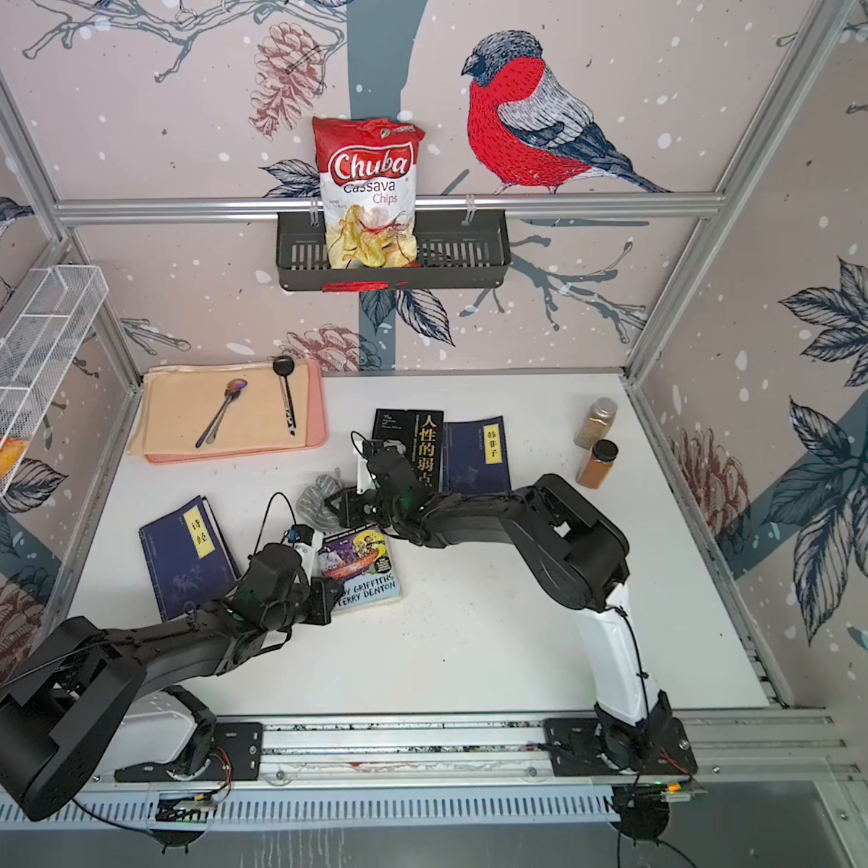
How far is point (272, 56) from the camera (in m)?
0.803
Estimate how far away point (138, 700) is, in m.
0.455
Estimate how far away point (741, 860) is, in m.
0.671
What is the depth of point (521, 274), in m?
1.113
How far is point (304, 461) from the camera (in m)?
1.081
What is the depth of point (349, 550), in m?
0.929
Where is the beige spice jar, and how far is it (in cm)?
(596, 422), 103.4 cm
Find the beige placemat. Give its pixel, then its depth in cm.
(213, 407), 116.4 cm
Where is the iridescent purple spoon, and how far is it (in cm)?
(234, 386), 120.4 cm
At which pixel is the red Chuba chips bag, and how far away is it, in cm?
(367, 168), 83.0 cm
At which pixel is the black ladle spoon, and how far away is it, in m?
(283, 366), 1.244 m
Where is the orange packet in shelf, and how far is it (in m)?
(1, 461), 0.677 m
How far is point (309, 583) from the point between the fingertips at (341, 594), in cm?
10.7
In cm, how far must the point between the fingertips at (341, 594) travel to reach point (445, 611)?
17.9
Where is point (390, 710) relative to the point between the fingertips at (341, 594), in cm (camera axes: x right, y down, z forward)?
7.7, 14.4, -9.2
